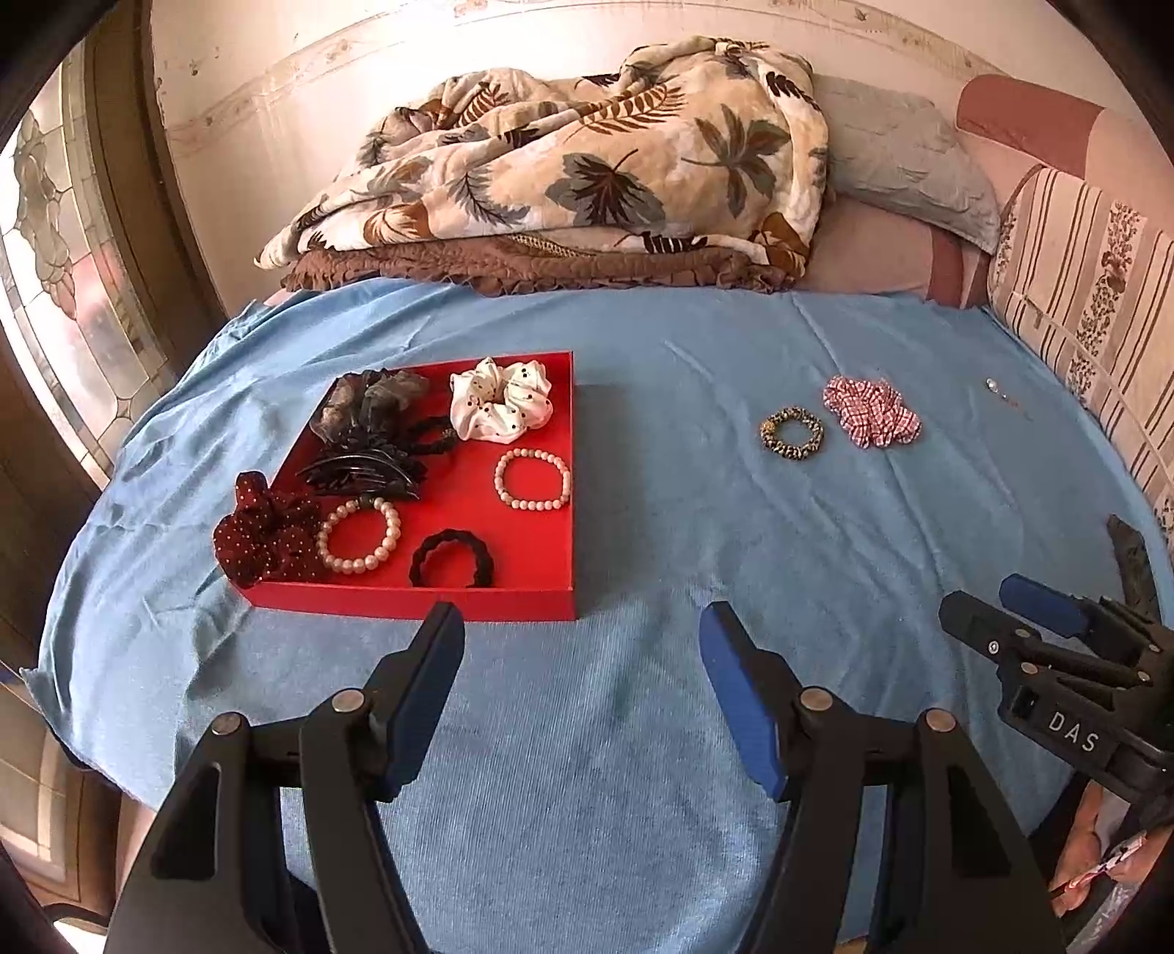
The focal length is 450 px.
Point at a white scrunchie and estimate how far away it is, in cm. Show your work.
Pixel: (499, 405)
Opposite edges: (453, 400), (549, 400)
Span in pixels = 549 - 453 = 96 px
Real span ≈ 7.5 cm
Depth = focal length · real span / span in pixels = 450 · 7.5 / 96 = 35.2 cm
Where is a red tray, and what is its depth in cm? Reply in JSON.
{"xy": [532, 548], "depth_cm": 28.1}
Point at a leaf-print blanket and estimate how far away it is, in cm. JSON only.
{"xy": [703, 144], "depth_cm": 41.8}
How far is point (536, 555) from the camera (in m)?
0.277
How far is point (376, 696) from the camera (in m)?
0.073
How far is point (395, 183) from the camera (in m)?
0.520
